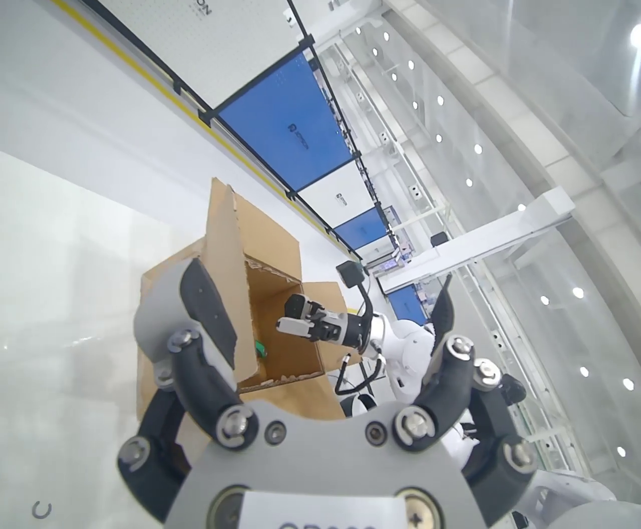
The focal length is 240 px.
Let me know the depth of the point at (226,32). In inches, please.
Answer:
64in
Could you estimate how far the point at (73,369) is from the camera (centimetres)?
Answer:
28cm
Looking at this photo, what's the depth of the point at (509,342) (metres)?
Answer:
5.86m
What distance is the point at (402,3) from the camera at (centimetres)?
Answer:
524cm
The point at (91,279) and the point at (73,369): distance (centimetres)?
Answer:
13cm
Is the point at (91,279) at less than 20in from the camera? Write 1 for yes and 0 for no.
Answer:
1
